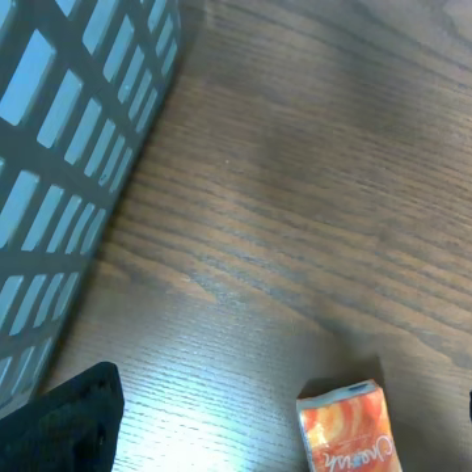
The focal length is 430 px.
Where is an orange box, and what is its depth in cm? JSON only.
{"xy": [345, 420], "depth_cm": 24.5}
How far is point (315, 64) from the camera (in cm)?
29.9
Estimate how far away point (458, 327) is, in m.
0.286
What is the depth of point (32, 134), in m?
0.143
